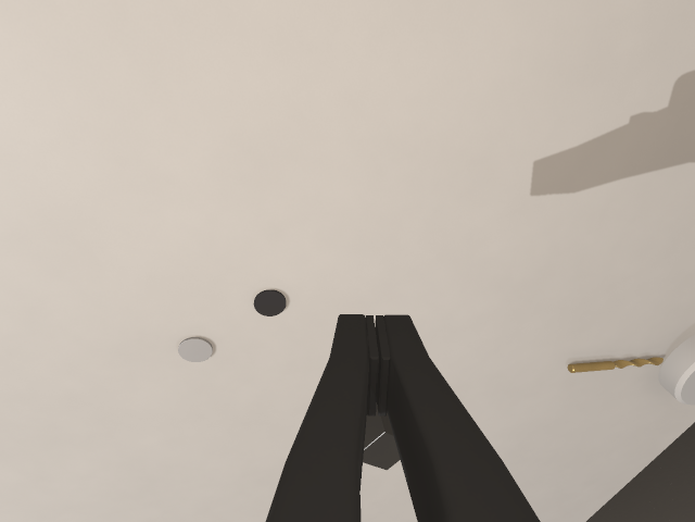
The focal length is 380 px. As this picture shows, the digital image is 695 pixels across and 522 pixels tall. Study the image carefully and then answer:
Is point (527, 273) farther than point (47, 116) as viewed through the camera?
Yes

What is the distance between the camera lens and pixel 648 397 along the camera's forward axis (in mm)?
368

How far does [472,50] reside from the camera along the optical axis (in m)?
0.176

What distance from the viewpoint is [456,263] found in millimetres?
241

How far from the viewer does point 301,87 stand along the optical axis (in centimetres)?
17.3

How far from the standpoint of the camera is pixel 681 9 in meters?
0.182

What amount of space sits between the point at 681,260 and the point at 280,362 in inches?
11.77

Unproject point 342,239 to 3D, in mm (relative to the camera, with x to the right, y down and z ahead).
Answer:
(-3, -12, 218)

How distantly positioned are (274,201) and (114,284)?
0.102 metres

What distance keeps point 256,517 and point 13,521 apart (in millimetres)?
197

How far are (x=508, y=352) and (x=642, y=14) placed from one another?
0.735 ft

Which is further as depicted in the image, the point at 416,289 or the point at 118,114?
the point at 416,289

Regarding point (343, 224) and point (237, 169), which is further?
point (343, 224)

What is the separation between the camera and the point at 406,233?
0.223 metres

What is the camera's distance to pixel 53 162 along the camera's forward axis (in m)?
0.172

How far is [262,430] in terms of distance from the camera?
29.7cm

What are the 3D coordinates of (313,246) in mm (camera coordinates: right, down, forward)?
(-20, -9, 217)

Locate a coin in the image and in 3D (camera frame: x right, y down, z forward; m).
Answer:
(269, 302), at (-0.048, 0.026, 0.231)
